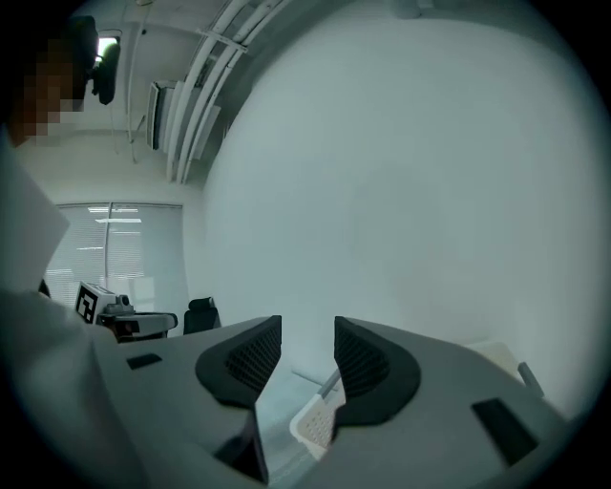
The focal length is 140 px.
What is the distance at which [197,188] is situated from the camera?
198.6 centimetres

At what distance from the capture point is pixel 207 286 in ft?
5.894

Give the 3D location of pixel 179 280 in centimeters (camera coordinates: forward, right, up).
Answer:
(166.1, -183.7, -52.8)

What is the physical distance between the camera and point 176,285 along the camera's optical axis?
161.0 cm

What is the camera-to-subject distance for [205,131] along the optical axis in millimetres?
1180

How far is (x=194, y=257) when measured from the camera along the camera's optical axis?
1794mm

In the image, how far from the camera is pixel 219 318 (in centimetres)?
151.0

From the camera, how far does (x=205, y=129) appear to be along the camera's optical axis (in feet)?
3.795

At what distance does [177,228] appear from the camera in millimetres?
1760

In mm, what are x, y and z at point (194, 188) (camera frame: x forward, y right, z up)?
(1959, -1873, 921)

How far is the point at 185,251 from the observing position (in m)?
1.746
